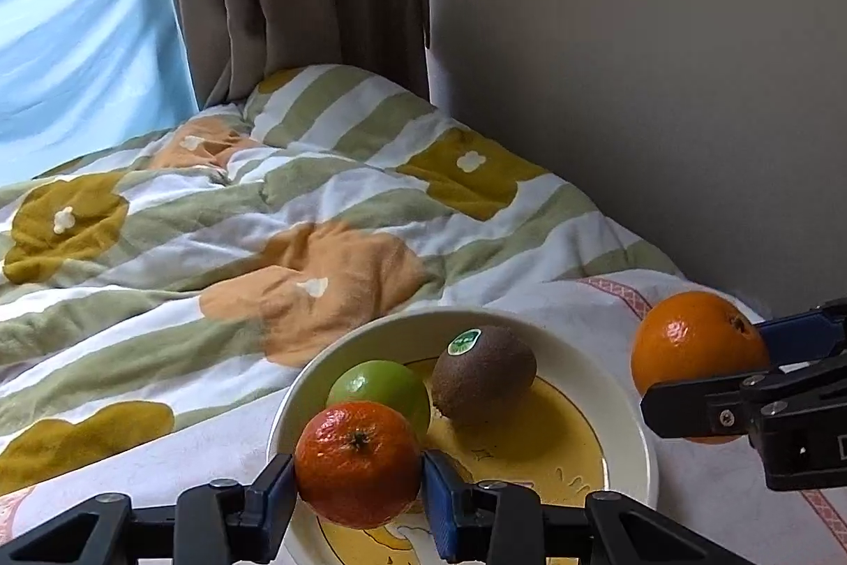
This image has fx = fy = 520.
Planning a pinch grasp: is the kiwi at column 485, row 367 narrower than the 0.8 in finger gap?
no
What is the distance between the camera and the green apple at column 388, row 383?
I'd say 258 mm.
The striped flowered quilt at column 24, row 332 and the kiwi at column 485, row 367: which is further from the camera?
The striped flowered quilt.
